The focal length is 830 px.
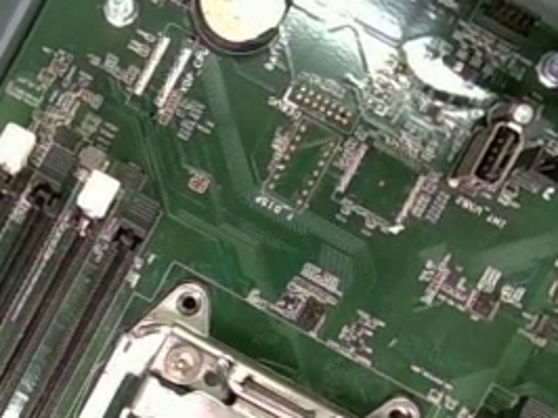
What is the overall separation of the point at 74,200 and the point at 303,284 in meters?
0.06

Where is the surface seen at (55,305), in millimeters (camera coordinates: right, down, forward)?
(-51, 22, 185)

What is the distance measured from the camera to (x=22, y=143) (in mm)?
172

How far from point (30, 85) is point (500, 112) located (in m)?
0.11

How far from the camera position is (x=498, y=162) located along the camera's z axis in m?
0.19

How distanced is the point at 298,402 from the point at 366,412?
0.057 feet

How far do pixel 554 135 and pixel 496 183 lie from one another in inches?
0.71

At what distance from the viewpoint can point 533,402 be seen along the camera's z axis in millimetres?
183

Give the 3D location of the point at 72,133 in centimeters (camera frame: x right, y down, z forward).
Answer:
(-4.8, -1.8, 19.0)

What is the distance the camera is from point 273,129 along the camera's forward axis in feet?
0.64

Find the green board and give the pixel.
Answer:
(368, 175)

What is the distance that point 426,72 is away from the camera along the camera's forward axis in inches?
7.92

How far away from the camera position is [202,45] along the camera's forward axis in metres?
0.20

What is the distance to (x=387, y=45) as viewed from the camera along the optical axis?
20.0cm

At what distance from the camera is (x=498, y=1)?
0.20 m
